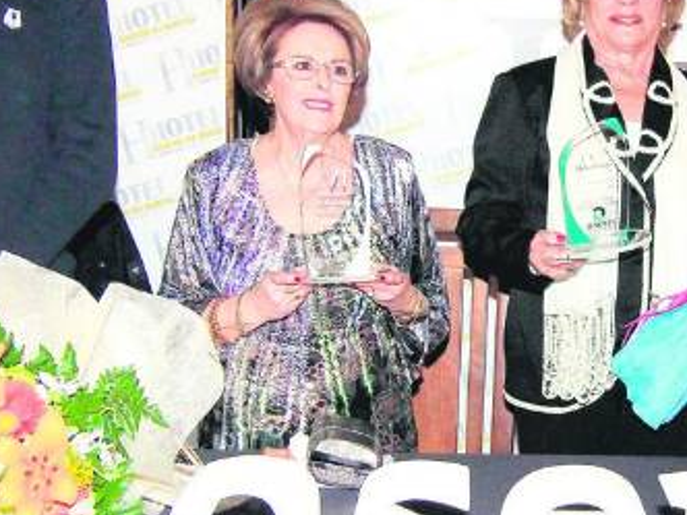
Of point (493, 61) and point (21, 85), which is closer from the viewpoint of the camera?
point (21, 85)

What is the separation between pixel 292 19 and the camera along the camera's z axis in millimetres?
2532

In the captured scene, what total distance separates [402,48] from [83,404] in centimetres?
210

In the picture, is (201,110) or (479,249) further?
(201,110)

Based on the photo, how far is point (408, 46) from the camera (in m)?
3.46

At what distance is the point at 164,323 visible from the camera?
5.48ft

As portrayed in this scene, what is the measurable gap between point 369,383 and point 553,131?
66cm

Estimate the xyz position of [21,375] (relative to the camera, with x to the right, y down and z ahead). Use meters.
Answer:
(-0.39, 0.14, 1.55)

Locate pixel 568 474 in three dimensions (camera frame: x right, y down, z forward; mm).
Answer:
(283, 274, 1517)

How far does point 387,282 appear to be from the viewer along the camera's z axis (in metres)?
2.35

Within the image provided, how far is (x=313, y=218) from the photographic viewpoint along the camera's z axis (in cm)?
248

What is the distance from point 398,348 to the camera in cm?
252

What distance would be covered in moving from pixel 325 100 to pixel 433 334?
53cm

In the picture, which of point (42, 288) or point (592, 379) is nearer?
point (42, 288)

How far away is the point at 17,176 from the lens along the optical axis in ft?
8.03

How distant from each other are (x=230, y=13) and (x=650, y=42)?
132 cm

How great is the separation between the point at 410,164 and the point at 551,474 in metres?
1.20

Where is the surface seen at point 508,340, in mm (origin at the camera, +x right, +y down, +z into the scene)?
(360, 182, 2643)

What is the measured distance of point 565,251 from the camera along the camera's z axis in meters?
2.33

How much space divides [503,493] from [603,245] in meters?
0.78

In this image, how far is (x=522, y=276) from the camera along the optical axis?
247 cm

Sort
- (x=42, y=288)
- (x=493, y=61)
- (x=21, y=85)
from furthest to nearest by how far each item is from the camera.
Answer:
(x=493, y=61), (x=21, y=85), (x=42, y=288)

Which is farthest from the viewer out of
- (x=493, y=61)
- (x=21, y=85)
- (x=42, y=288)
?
(x=493, y=61)
